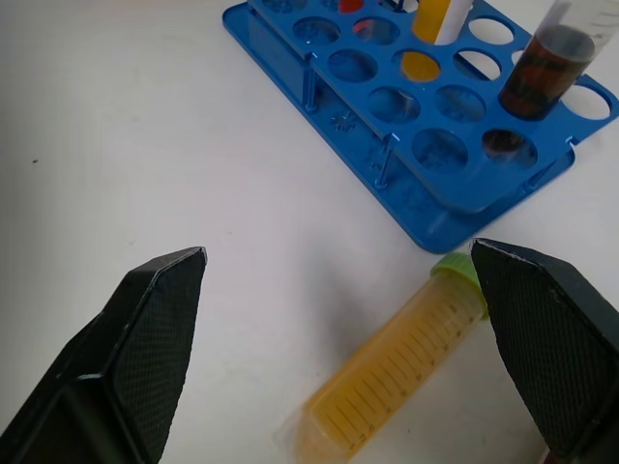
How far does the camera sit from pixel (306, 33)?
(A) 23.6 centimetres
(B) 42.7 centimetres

A

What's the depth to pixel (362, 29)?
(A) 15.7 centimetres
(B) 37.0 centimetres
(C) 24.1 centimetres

C

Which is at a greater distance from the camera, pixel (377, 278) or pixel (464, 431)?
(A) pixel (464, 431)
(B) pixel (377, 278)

B

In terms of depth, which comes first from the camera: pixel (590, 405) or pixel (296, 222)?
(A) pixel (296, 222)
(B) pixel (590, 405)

B

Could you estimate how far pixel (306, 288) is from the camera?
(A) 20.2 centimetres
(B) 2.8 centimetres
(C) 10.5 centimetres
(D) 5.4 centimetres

A

